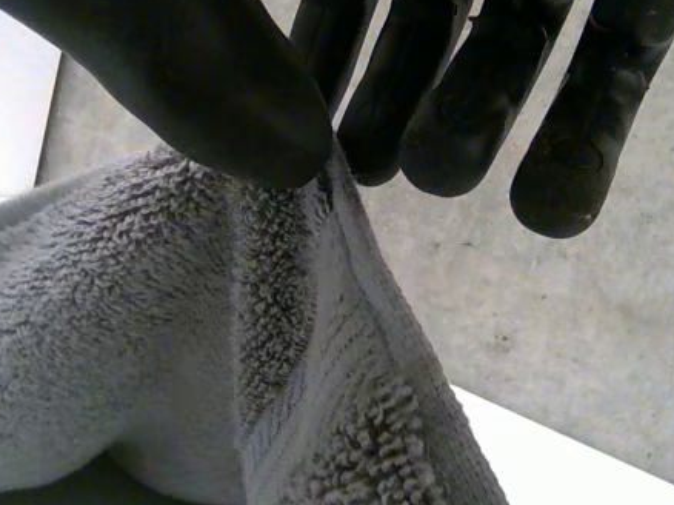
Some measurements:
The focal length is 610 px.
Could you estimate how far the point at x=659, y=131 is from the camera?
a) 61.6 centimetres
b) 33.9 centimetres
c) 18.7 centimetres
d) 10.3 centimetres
a

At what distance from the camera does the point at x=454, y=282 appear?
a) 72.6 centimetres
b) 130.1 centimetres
a

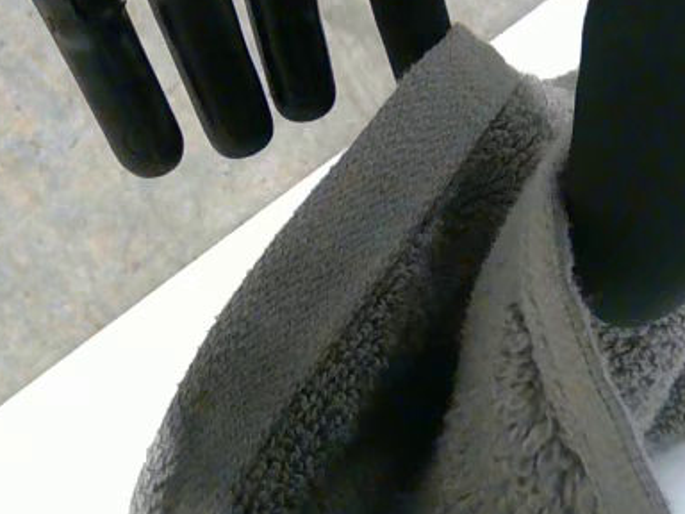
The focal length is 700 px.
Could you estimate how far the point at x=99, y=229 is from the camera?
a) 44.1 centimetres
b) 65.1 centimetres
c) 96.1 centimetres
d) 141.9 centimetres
b

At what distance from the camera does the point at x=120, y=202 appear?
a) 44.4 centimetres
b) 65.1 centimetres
b

